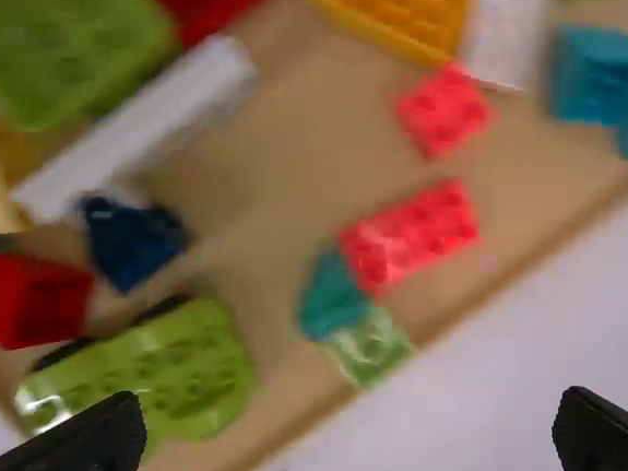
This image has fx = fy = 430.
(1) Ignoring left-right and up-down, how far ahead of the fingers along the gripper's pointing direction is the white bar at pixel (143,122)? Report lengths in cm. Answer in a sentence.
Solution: Measured along the approach axis, the fingertips are short of the white bar at pixel (143,122) by 9.5 cm.
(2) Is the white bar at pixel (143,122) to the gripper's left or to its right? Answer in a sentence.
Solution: With the gripper as reference, the white bar at pixel (143,122) sits to the left.
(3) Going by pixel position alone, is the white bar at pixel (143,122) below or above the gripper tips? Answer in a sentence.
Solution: The white bar at pixel (143,122) appears above the gripper tips in the 2D image.
